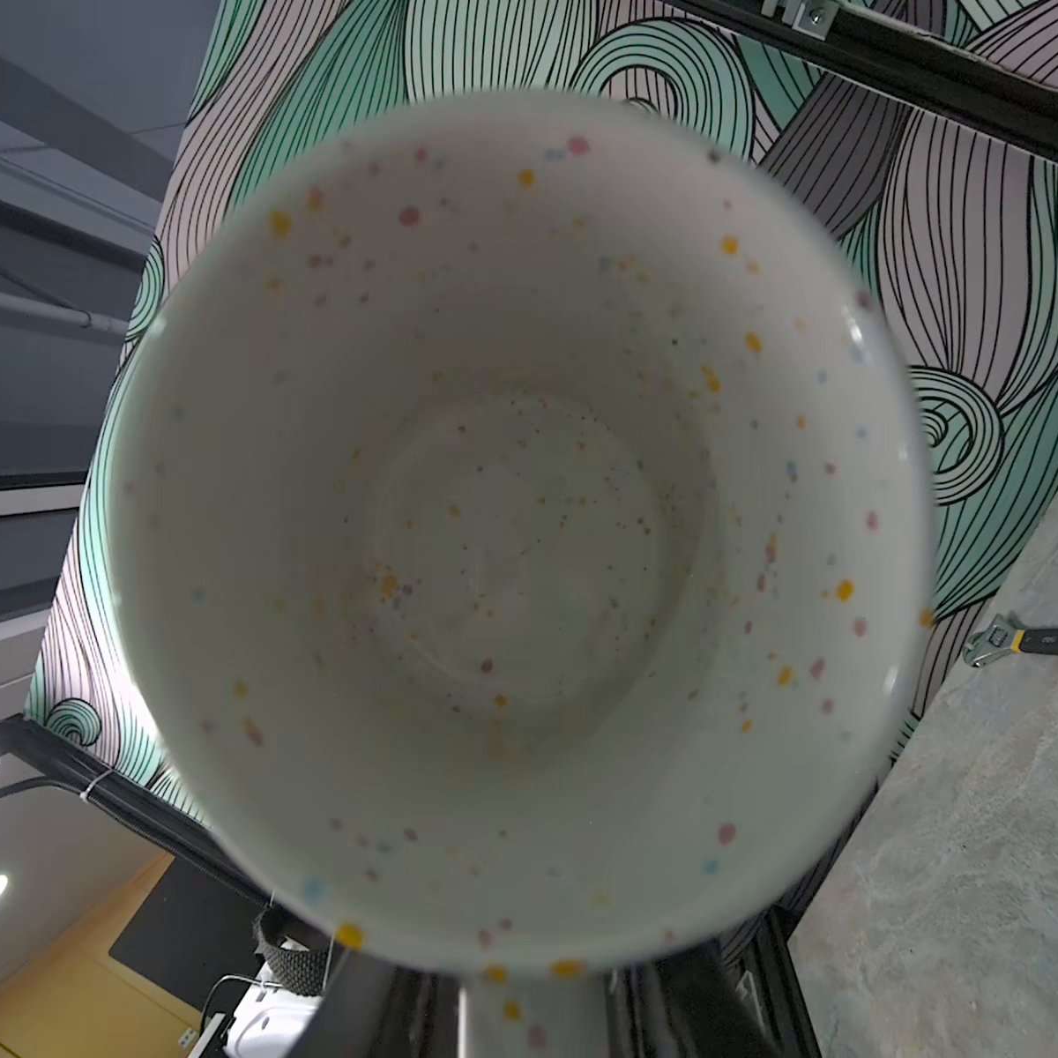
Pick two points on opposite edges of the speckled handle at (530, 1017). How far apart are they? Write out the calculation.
Actual span ≈ 1.7 cm
Edge pixels: (460, 1017), (607, 1017)
Span in the image = 607 - 460 = 147 px
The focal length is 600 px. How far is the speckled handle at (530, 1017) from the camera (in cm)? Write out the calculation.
Depth = focal length × actual span / span in the image = 600 × 1.7 / 147 = 6.9 cm
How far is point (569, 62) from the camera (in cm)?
58.9
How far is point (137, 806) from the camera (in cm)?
75.3
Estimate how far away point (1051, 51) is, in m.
0.47
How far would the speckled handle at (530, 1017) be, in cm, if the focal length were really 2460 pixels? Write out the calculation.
Depth = focal length × actual span / span in the image = 2460 × 1.7 / 147 = 28.4 cm
